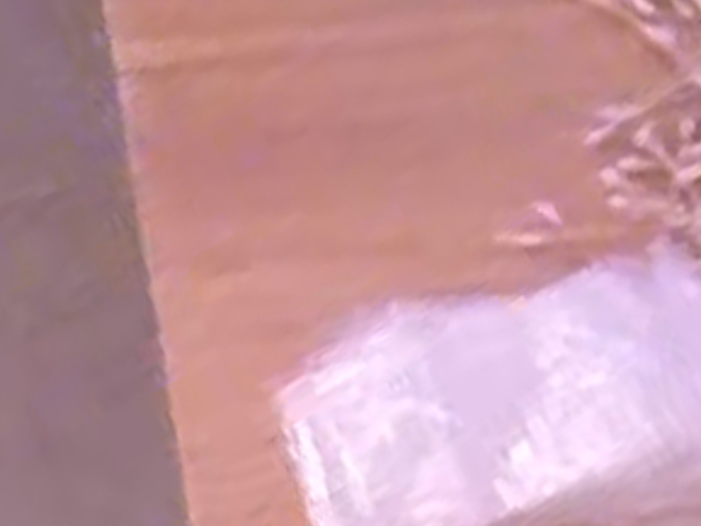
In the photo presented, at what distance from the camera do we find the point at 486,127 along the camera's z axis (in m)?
0.61

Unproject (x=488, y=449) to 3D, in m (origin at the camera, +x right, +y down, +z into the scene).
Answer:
(0.039, 0.053, 0.514)

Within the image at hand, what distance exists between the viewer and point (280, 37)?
652 millimetres

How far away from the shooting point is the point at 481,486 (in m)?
0.51

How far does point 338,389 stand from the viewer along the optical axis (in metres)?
0.53

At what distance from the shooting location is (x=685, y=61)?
62.0 cm

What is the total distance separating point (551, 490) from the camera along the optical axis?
507 millimetres

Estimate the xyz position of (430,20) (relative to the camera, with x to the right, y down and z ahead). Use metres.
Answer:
(0.028, -0.084, 0.648)

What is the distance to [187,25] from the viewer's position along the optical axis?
653mm

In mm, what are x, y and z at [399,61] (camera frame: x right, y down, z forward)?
(17, -69, 639)

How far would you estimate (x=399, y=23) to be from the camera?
65.0cm

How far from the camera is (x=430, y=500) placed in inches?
20.15
